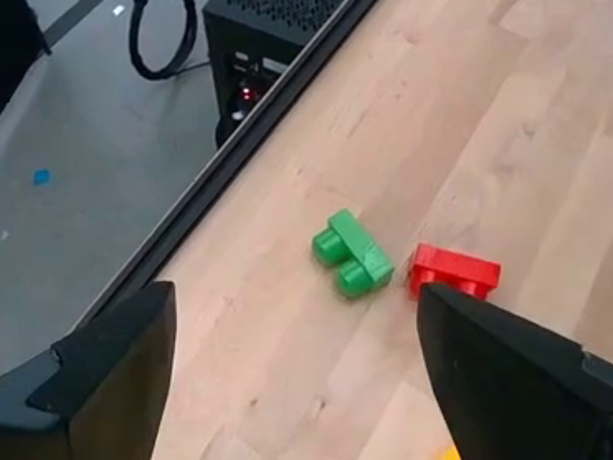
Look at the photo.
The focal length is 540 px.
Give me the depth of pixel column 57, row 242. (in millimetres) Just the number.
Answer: 1321
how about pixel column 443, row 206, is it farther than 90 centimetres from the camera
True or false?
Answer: false
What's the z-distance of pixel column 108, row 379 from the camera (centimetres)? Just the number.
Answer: 6.8
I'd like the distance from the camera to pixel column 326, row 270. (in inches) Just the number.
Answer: 17.6
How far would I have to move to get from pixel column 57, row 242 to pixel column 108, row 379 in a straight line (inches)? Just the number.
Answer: 55.0
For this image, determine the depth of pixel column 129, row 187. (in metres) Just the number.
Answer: 1.397
